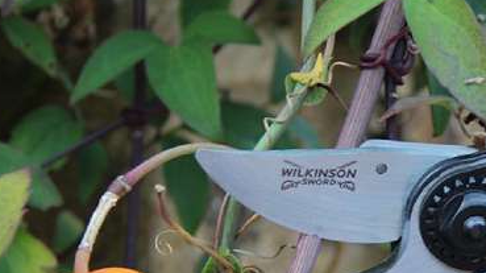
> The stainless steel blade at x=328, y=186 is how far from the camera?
52.9 cm
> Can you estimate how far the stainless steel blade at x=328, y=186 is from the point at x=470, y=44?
5.8 cm
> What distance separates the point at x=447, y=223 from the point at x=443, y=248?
0.9 cm
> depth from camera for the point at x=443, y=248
55.2 cm
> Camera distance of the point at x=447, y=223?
54.6 cm
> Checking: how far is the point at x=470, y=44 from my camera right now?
50.1 cm
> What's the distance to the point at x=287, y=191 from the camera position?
52.4 cm
